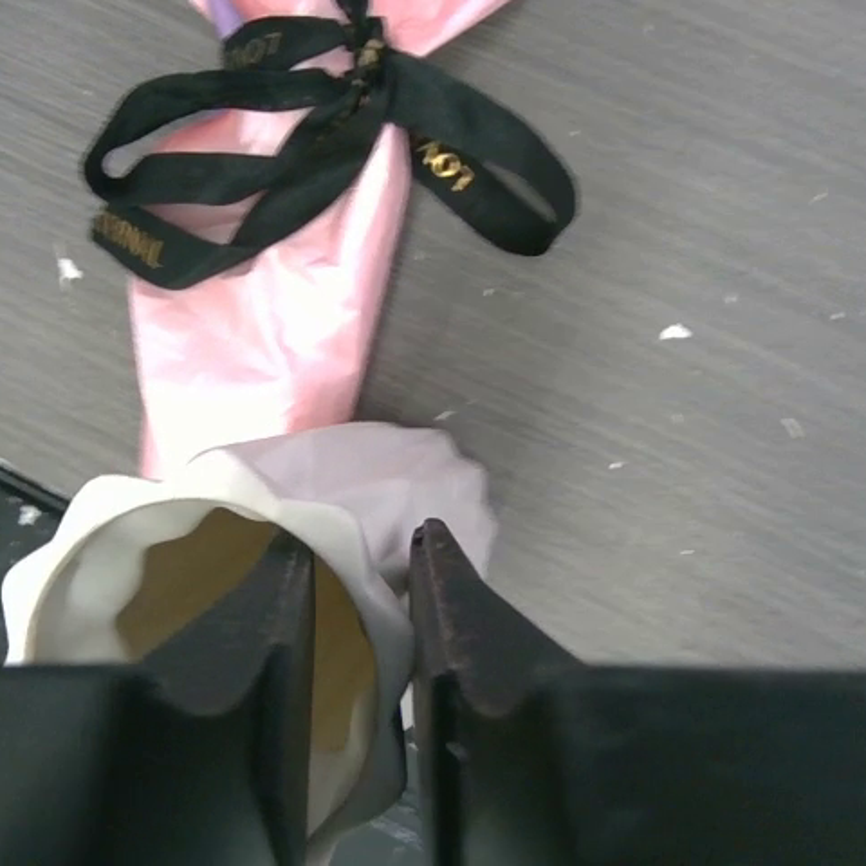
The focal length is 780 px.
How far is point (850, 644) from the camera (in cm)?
33.8
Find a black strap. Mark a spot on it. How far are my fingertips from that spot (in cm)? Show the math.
Where the fingertips would meet: at (362, 537), depth: about 14.9 cm
Black strap: at (469, 136), depth: about 27.6 cm
Ahead = object depth - fingertip depth = 27.6 - 14.9 = 12.7 cm
Right of the fingertips: about 3.5 cm
Down from the fingertips: about -12.7 cm
Total distance = sqrt(ahead^2 + right^2 + down^2) = sqrt(12.7^2 + 3.5^2 + (-12.7)^2) = 18.3 cm
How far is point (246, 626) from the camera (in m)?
0.093
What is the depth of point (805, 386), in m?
0.335
